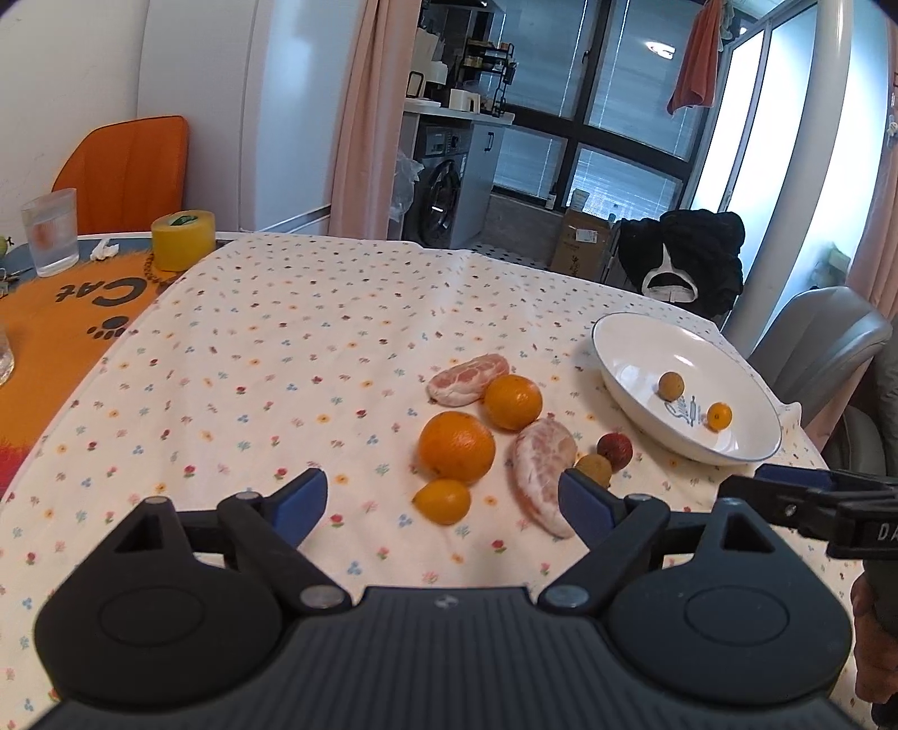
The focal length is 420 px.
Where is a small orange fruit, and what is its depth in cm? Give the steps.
Location: (512, 398)
Edge pixels: (488, 414), (538, 388)
Size in the image = √((538 − 488)² + (414 − 388)²) = 56 px
True size ≈ 3.8 cm
Distance = focal length × true size / size in the image = 420 × 3.8 / 56 = 28.5 cm
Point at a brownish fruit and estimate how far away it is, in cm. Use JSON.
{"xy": [672, 386], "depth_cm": 33.5}
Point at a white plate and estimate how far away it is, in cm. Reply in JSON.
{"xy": [637, 348], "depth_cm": 38.3}
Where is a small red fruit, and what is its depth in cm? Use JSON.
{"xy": [615, 447], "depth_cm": 26.1}
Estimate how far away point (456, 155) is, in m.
1.80
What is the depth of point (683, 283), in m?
1.09
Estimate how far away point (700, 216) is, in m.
1.08
